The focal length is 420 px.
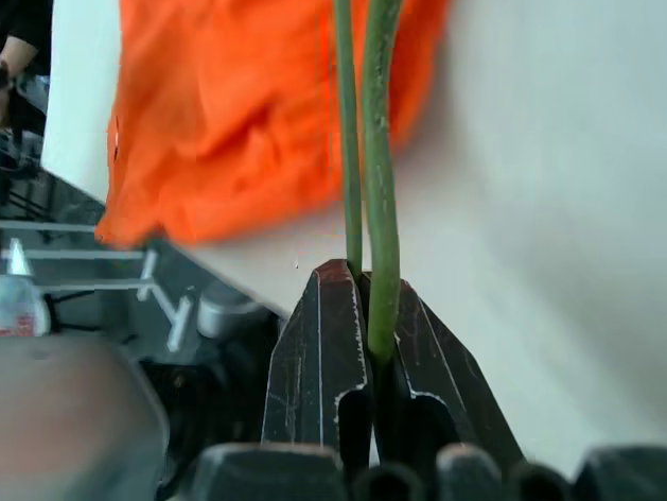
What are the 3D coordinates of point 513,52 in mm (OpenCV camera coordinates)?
(62, -69, 144)

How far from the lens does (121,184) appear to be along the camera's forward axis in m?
0.355

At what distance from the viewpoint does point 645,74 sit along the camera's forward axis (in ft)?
0.397

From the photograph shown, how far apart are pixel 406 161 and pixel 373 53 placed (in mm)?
116

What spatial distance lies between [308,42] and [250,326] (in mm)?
333

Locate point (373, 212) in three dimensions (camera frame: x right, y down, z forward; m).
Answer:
(0.006, -0.006, 0.063)

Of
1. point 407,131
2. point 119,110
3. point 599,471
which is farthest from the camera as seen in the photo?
point 119,110

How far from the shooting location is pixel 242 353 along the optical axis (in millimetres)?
407

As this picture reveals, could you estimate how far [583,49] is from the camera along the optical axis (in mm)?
131

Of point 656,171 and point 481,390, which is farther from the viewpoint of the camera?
point 656,171

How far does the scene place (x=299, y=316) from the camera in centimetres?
6.9

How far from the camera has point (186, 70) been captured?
0.294 m

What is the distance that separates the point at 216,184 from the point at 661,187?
202mm

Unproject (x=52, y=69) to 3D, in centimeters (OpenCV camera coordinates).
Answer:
(-42.2, -27.2, 61.0)

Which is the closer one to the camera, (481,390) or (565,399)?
(481,390)

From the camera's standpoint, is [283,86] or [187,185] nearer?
[283,86]

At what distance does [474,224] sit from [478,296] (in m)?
0.027

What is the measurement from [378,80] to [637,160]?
0.103 meters

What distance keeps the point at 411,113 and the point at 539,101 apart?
4.5 cm

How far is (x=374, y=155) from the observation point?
0.061 m

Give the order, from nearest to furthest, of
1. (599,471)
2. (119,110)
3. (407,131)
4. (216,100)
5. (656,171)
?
1. (599,471)
2. (656,171)
3. (407,131)
4. (216,100)
5. (119,110)

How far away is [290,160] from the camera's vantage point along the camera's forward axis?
190 mm

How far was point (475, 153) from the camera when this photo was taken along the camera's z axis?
154 mm
